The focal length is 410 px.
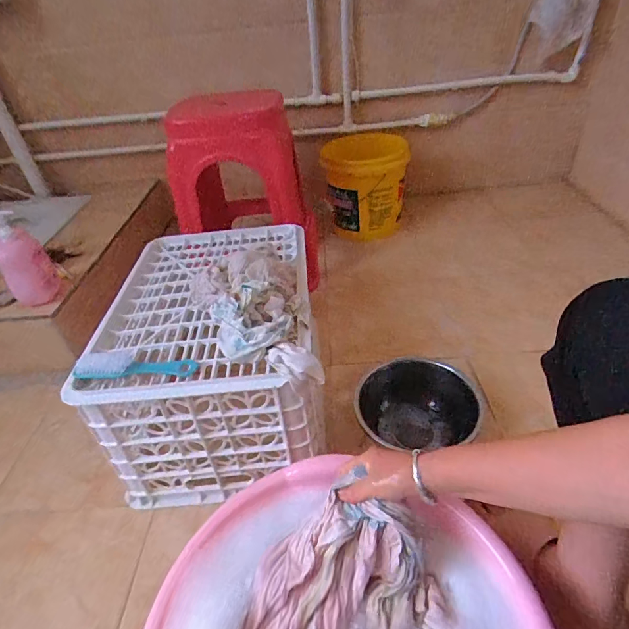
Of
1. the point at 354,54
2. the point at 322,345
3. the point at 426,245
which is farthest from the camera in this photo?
the point at 426,245

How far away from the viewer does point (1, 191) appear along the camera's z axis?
1.455m

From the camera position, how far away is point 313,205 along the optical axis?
4.385 ft

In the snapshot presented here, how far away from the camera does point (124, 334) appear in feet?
2.159

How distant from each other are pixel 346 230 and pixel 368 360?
1.967ft

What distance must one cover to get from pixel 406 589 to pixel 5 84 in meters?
1.735

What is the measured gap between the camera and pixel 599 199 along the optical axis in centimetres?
141.0

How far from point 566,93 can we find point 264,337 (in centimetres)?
165.4

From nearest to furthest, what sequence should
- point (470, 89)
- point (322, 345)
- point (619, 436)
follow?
point (619, 436), point (322, 345), point (470, 89)

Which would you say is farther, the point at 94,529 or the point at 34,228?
the point at 34,228

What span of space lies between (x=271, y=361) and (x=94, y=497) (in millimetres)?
435

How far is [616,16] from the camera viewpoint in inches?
55.06

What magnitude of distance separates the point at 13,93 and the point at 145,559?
1505mm

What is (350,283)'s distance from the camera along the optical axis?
3.860ft

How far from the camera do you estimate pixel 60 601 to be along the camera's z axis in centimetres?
57.2

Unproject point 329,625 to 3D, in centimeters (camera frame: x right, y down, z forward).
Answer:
(1.5, 32.2, 42.5)

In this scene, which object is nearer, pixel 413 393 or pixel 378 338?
pixel 413 393

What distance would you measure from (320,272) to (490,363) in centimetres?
54.8

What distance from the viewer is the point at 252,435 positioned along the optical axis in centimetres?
59.9

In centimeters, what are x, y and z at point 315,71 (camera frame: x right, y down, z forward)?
(0.3, -78.1, 131.8)

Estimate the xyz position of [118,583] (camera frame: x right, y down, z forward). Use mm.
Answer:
(-279, 384, 585)

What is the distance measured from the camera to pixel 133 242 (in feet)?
4.079

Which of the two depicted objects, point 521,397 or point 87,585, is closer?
point 87,585
